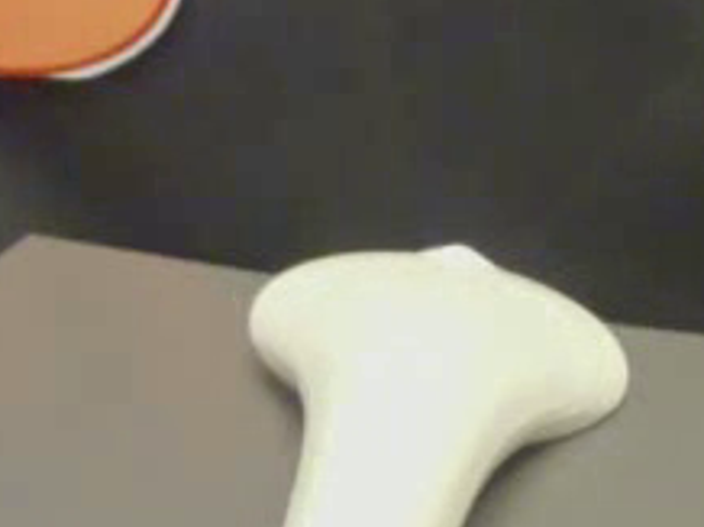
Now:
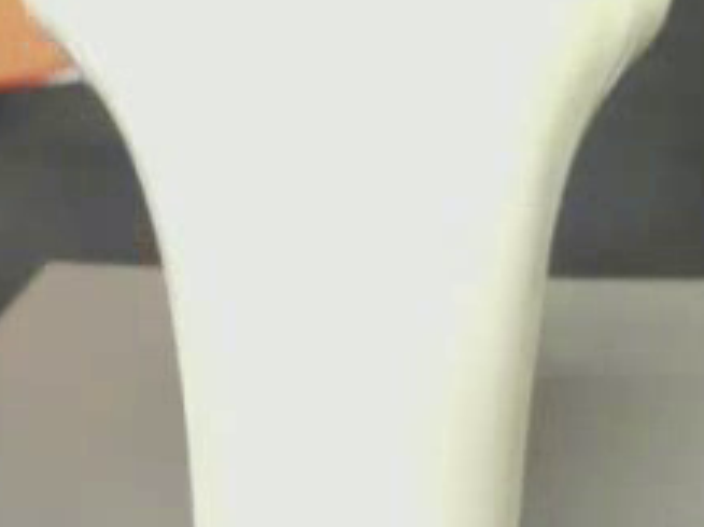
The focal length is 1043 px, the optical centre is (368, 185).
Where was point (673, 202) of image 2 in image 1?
[628, 260]
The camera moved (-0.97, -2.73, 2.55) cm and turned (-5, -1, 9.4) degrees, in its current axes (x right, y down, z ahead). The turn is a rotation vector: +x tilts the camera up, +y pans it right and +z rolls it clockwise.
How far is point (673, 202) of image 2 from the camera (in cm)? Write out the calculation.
In image 1: (628, 260)
Lens distortion: too large to triangulate
Depth: about 48.7 cm
